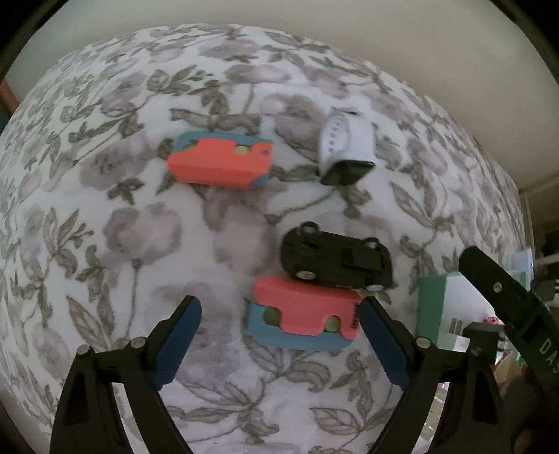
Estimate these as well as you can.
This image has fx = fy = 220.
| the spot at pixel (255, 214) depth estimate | 14 cm |
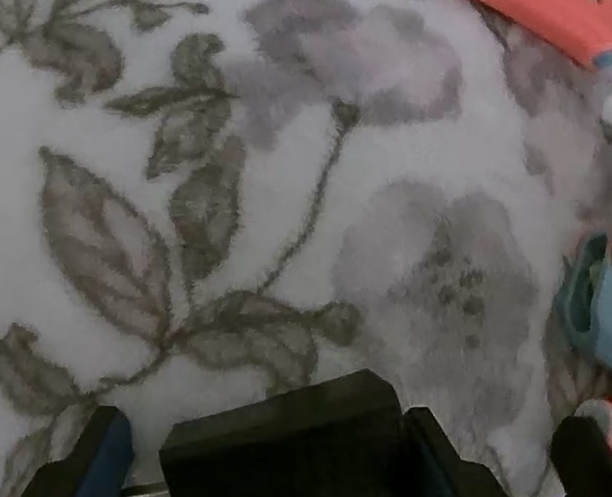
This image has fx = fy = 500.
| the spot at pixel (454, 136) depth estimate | 14 cm |
